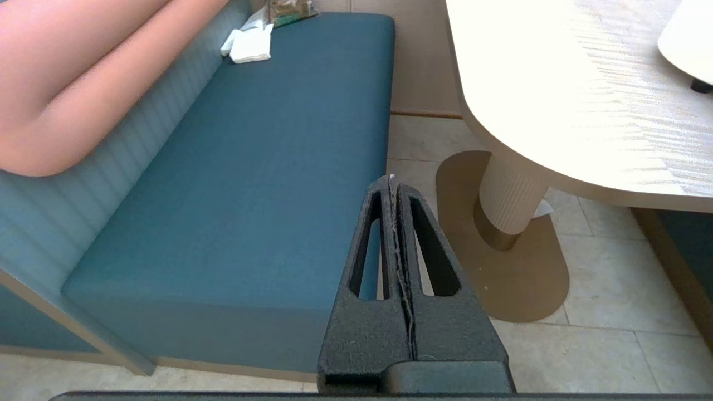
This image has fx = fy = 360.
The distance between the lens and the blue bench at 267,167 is 31.1 in.
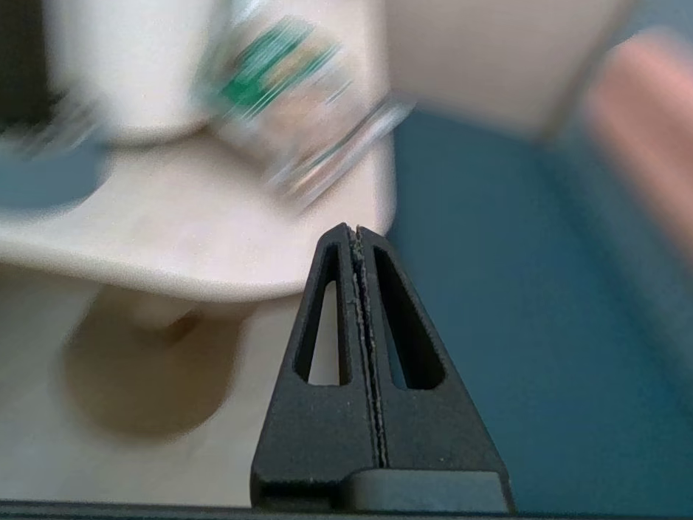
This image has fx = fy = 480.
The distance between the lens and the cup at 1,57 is 11.1 in.
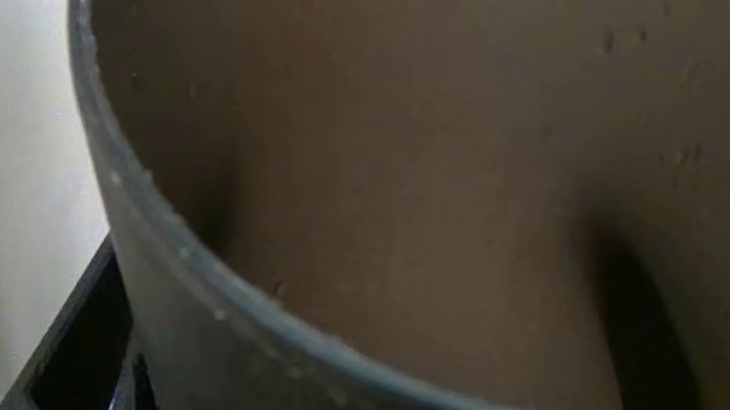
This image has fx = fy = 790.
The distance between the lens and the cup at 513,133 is 4.7 in.
